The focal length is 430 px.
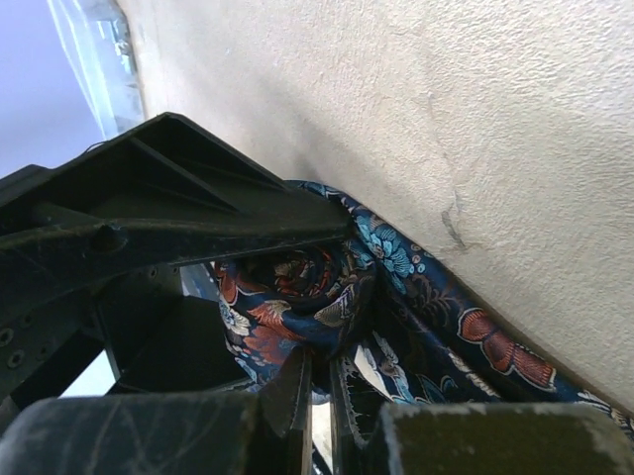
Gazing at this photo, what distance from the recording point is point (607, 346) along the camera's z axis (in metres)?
0.089

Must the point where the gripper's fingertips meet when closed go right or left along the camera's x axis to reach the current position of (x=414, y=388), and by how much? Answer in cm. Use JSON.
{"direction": "right", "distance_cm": 2.9}

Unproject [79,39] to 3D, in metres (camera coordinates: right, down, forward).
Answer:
(-0.213, -0.178, 0.391)

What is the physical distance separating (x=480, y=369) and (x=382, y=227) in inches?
2.10

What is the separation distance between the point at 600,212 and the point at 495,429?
2.67 inches

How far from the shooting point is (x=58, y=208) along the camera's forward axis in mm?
122

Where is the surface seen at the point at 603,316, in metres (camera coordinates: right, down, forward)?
(0.060, 0.017, 0.087)

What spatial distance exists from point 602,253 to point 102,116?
18.80 inches

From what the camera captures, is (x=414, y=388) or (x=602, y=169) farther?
(x=414, y=388)

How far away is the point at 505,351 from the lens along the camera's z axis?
0.108 m

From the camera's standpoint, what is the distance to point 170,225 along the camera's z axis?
12.6cm

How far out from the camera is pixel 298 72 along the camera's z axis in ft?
0.535

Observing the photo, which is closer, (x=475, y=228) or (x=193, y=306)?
(x=475, y=228)

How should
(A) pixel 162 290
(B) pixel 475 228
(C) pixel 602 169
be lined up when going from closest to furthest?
1. (C) pixel 602 169
2. (B) pixel 475 228
3. (A) pixel 162 290

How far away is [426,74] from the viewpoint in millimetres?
109

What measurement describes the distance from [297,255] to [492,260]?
0.068 m

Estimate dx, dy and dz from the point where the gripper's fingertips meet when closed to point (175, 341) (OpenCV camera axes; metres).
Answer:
(-0.066, 0.009, 0.049)

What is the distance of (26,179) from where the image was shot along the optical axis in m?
0.123

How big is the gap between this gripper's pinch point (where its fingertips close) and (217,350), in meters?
0.066

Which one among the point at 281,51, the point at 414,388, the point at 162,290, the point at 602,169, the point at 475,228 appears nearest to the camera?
the point at 602,169

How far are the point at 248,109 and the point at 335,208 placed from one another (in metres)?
0.093

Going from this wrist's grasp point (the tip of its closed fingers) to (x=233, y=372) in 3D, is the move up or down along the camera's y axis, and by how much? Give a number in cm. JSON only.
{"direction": "down", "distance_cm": 1.9}

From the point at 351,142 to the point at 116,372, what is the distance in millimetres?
137

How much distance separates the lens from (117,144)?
0.142 metres

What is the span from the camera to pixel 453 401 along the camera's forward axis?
0.120 meters

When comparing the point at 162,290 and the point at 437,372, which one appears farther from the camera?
the point at 162,290

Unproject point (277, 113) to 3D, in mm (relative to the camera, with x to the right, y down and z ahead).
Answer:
(-17, -55, 191)
